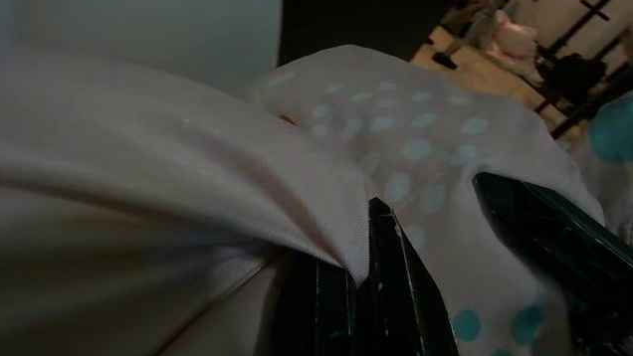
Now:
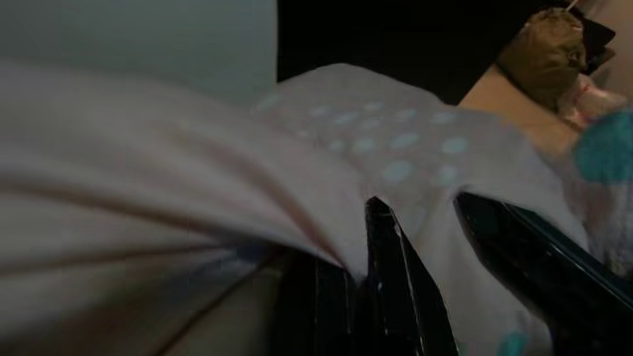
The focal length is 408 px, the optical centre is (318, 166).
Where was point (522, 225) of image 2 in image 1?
moved
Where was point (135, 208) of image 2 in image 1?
moved
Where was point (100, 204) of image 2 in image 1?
moved
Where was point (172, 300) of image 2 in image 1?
moved
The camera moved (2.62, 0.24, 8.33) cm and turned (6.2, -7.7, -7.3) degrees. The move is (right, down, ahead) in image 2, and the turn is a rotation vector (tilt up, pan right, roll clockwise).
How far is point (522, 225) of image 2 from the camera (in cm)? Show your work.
Match in image 1: it moved, so can't triangulate
Depth ≈ 13.6 cm
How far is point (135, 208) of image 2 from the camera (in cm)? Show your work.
Match in image 1: it moved, so can't triangulate
Depth ≈ 7.5 cm
